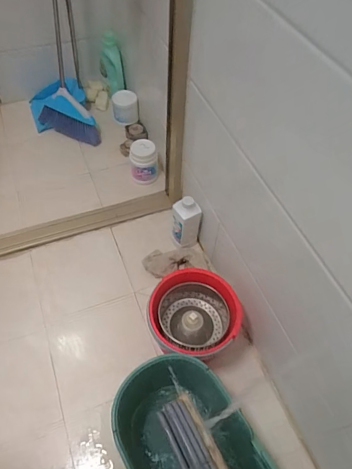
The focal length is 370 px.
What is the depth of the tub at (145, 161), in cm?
148.0
